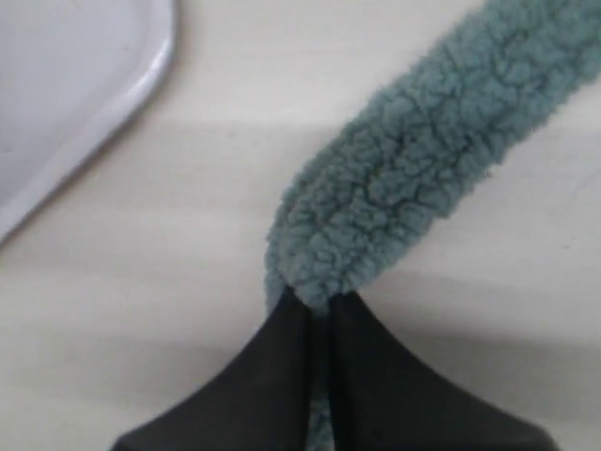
[request] Where along the depth axis is the fuzzy sage-green scarf at (407, 179), counting from the camera?
[reply] 5.3 inches
[request] Next, the distance between the fuzzy sage-green scarf at (407, 179) and the spot at (116, 329).
[reply] 4.5 inches
[request] What's the range from the camera to the spot at (28, 300)?
[reply] 7.0 inches
[request] Estimate how far from the lens the spot at (116, 329) is.
[reply] 6.9 inches
